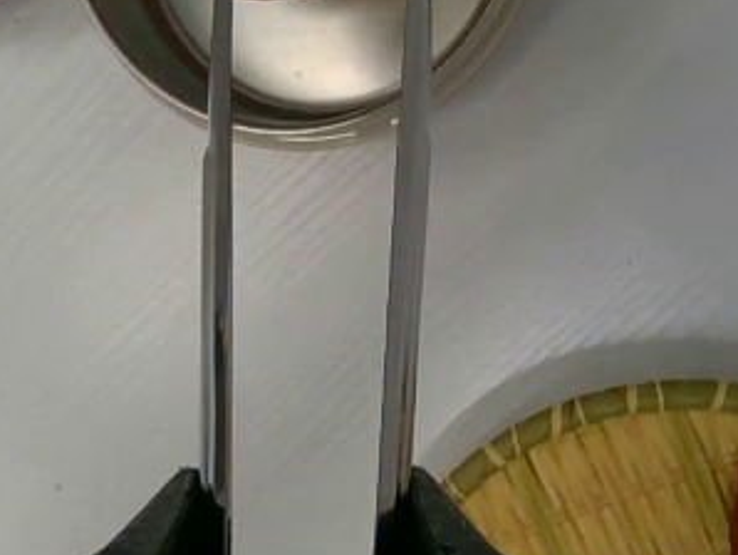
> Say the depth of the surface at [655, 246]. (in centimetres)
27.8 centimetres
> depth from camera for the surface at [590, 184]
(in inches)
10.9 inches
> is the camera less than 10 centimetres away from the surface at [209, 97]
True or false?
False
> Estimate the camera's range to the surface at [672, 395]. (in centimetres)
26.5 centimetres
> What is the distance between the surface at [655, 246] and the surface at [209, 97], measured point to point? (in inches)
5.1 inches
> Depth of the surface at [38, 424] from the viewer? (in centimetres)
31.2 centimetres
